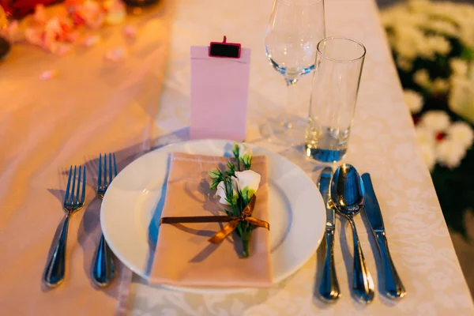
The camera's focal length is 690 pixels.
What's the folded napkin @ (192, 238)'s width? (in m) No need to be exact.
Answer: 0.14 m
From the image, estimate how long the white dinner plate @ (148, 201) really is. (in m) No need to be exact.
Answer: 0.29 m
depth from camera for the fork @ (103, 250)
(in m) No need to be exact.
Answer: 0.85 m
